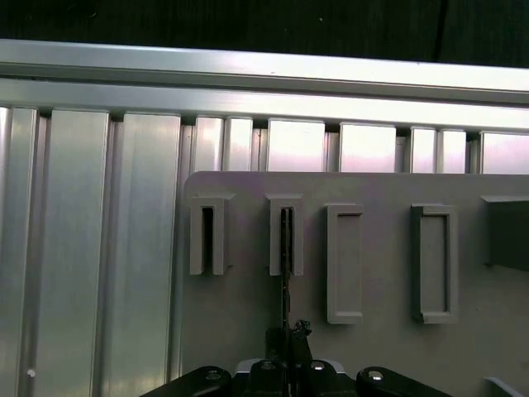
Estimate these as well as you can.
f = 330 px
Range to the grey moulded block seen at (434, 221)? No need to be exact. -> around 6 inches
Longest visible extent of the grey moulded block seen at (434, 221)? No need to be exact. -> around 2 inches
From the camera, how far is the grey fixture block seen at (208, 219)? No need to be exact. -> around 6 inches
